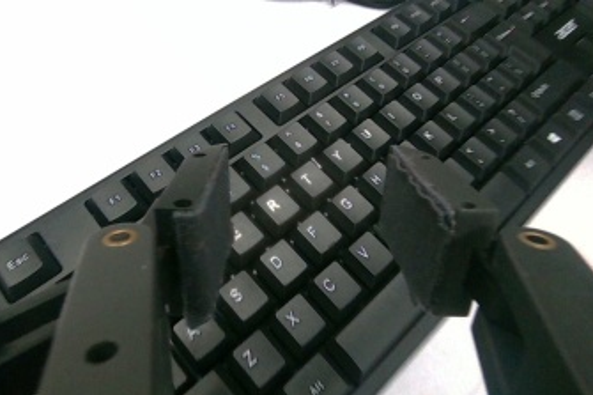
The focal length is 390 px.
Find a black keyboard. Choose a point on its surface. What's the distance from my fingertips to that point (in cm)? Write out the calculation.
Where the fingertips would meet: pixel (298, 195), depth ≈ 10.8 cm
Black keyboard: pixel (491, 84), depth ≈ 19.6 cm
Forward = object depth - fingertip depth = 19.6 - 10.8 = 8.8 cm
Right of the fingertips ≈ 10.3 cm
Down from the fingertips ≈ -6.1 cm
Total distance = sqrt(forward^2 + right^2 + down^2) = sqrt(8.8^2 + 10.3^2 + (-6.1)^2) = 14.9 cm
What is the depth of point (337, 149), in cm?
16.6
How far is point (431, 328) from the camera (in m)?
0.14
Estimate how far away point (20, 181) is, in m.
0.17
